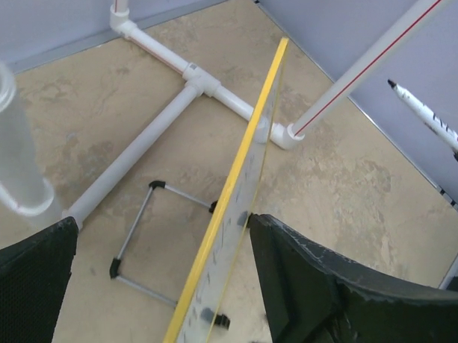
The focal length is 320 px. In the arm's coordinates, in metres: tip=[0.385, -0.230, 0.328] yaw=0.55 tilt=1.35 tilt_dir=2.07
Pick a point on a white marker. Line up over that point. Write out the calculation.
White marker: at (438, 126)
Where the gripper would land: (122, 299)
Gap right in the image ≈ 0.212 m
Gap up in the image ≈ 0.097 m
Image right, in the arm's axes = (cos(yaw), sin(yaw)) = (cos(0.55), sin(0.55)) = (0.853, 0.523)
Image up, in the arm's axes = (-sin(yaw), cos(yaw)) = (-0.523, 0.853)
Move = gap right * image right + gap up * image up = 0.212 * (0.853, 0.523) + 0.097 * (-0.523, 0.853) = (0.130, 0.194) m
Goal = tip + move = (0.385, -0.230) + (0.130, 0.194) = (0.515, -0.036) m
Distance to move = sqrt(0.130^2 + 0.194^2) = 0.234 m
Lined up to begin with (within 0.02 m)? 0.234 >= 0.02, so no
